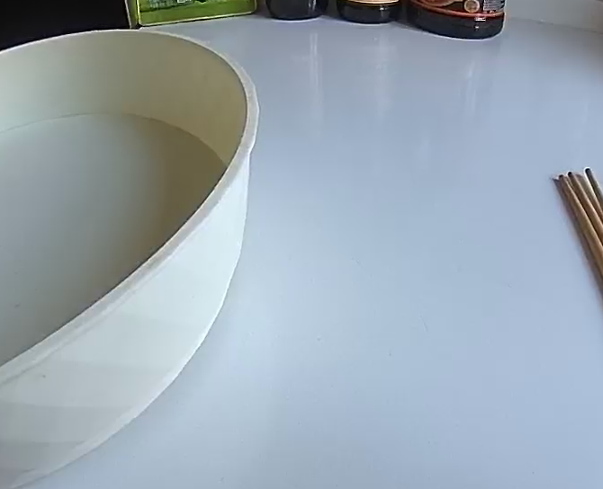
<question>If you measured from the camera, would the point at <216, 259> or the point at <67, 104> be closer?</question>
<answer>the point at <216, 259></answer>
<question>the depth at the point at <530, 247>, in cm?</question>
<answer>~28 centimetres</answer>
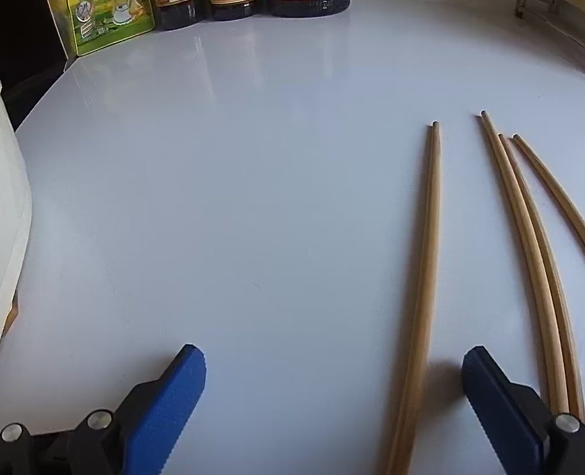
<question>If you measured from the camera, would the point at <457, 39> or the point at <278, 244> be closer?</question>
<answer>the point at <278, 244></answer>
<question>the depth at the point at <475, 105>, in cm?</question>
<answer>~21 centimetres</answer>
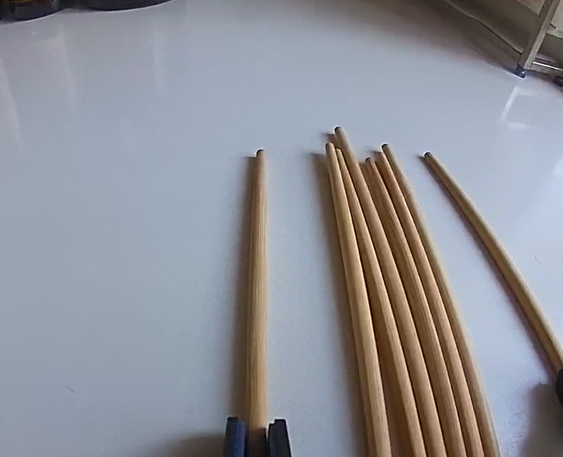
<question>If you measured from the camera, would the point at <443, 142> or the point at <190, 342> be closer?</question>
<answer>the point at <190, 342></answer>
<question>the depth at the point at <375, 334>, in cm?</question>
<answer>~15 centimetres</answer>
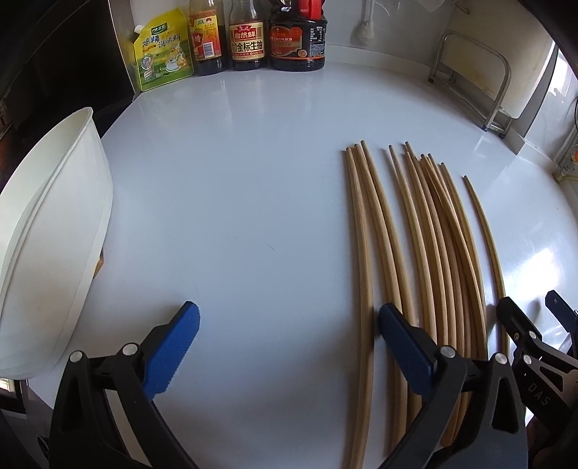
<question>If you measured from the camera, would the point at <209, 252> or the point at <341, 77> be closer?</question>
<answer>the point at <209, 252></answer>
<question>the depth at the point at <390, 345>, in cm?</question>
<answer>~9 centimetres</answer>
